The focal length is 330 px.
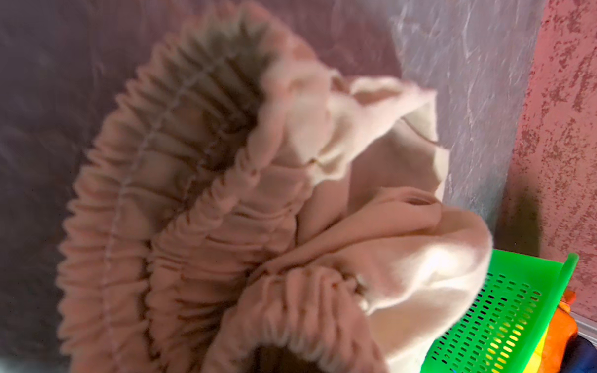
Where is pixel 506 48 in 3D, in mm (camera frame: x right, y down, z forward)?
(154, -97, 307)

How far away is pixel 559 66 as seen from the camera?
418mm

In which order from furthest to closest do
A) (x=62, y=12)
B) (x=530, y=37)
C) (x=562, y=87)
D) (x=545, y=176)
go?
(x=545, y=176), (x=562, y=87), (x=530, y=37), (x=62, y=12)

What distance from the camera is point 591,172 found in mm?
495

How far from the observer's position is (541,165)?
20.86 inches

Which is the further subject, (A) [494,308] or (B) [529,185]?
(B) [529,185]

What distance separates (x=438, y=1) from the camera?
182 millimetres

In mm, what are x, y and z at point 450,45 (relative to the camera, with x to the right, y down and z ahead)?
(79, -71, 212)

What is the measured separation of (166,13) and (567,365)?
0.664m

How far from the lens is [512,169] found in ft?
1.844

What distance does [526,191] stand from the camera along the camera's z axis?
58.2 centimetres

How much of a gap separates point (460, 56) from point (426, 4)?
69 mm

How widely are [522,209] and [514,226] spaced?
5.5 cm

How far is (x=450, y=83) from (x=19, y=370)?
0.250m

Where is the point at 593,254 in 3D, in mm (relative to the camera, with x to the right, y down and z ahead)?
(435, 102, 613)

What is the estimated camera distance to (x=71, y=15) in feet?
0.188

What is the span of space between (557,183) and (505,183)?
63 mm

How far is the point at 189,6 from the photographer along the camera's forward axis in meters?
0.077

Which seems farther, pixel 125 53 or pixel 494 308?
pixel 494 308

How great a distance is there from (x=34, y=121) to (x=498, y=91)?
0.358 metres

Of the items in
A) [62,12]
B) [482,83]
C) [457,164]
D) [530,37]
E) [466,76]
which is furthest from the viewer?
[530,37]

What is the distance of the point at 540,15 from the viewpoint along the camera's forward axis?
349 mm
